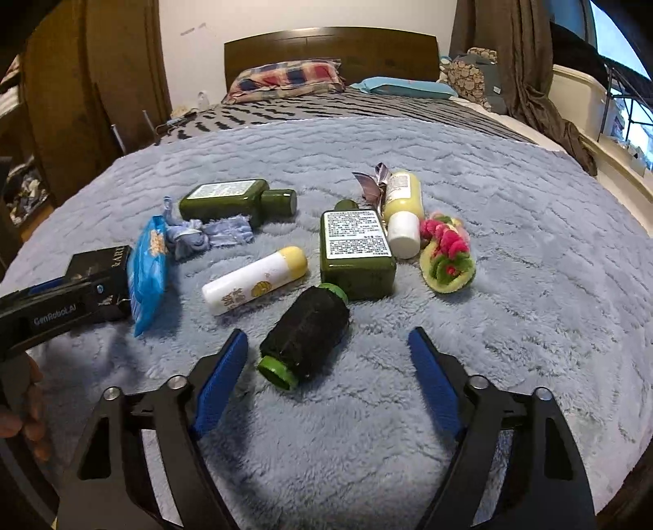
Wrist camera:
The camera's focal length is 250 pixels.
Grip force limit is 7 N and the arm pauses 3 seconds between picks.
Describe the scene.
Several bottles and small items, including dark green bottles with white labels, a white tube and a blue packet, lie on a fluffy grey-blue blanket on a bed. Black gripper jaws with blue pads reach in from the bottom, and a hand shows at the left edge. Pillows, a dark wooden headboard and brown curtains are in the background.

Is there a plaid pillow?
Yes, near the headboard.

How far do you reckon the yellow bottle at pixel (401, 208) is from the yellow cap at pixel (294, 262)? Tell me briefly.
~0.08 m

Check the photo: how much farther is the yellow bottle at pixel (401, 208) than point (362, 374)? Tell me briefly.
I'd say 0.06 m.

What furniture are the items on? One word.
Bed

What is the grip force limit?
The grip force limit is 7 N.

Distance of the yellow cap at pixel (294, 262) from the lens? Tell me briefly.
I'd say 0.15 m.

